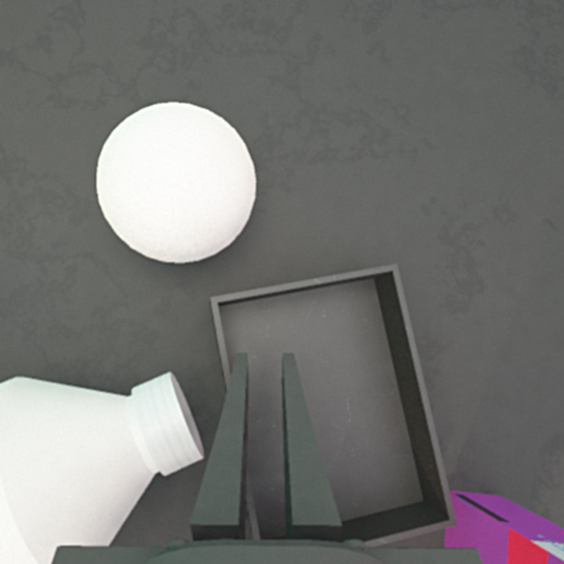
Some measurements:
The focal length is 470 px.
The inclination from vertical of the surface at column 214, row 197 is 53 deg.
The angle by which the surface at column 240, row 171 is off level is 53 deg.
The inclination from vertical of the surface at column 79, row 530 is 44 deg.
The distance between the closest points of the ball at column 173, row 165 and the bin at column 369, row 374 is 1.4 centimetres.
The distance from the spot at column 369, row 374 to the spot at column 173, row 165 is 11.7 centimetres.
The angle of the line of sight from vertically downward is 12 deg.
